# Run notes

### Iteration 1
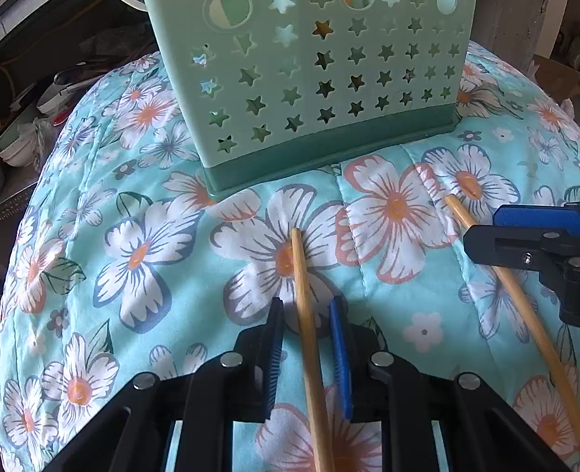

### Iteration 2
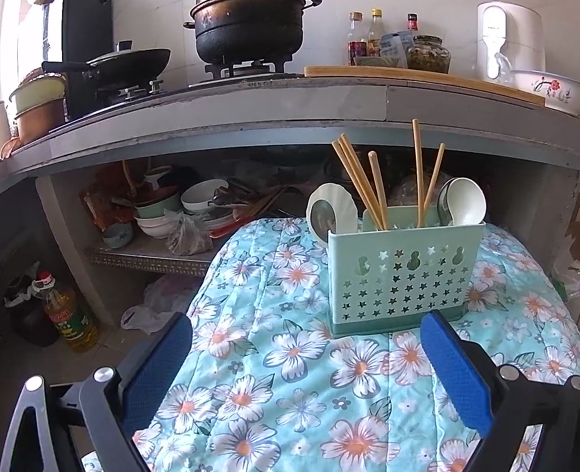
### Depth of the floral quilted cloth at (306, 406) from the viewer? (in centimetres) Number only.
26.1

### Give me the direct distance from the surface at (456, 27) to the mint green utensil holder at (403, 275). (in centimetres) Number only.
95.1

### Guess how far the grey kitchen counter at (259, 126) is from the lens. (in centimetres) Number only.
44.1

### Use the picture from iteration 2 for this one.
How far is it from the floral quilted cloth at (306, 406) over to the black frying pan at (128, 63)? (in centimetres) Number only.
87.5

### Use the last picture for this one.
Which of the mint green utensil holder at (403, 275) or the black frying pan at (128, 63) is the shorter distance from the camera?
mint green utensil holder

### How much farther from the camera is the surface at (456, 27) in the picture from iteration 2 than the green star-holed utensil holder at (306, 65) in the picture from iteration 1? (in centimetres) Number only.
54.4

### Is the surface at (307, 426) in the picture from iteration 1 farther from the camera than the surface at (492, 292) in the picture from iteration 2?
No.

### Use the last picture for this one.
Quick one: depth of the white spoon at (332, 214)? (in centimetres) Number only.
33.6

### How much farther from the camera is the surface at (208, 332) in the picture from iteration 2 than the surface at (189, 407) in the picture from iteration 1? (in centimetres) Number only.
29.2

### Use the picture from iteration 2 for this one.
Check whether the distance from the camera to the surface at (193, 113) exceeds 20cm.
Yes.

